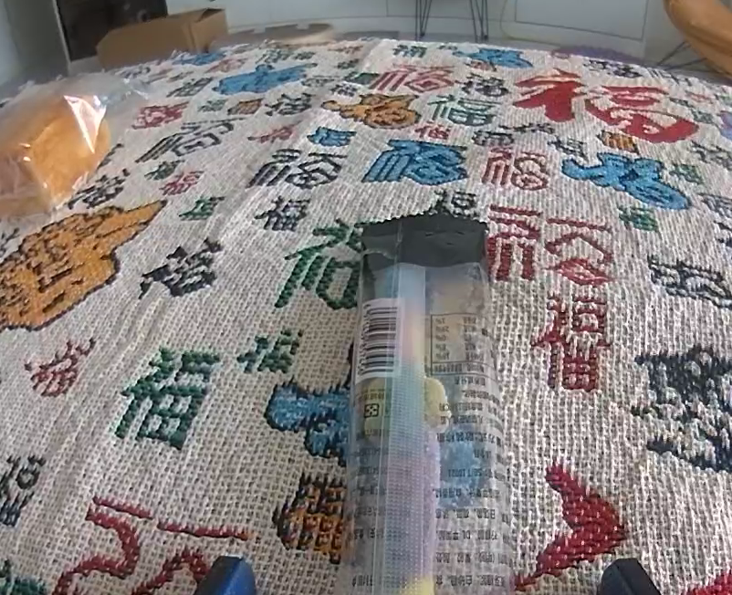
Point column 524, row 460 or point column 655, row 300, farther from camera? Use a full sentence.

Between point column 524, row 460 and point column 655, row 300, the more distant from the lens is point column 655, row 300.

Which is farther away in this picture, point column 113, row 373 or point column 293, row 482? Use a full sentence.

Of the two, point column 113, row 373 and point column 293, row 482, the farther is point column 113, row 373.

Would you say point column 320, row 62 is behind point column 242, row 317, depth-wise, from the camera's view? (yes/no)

yes

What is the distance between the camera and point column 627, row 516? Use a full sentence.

Relative to the camera, point column 627, row 516 sits at a depth of 0.113 meters.

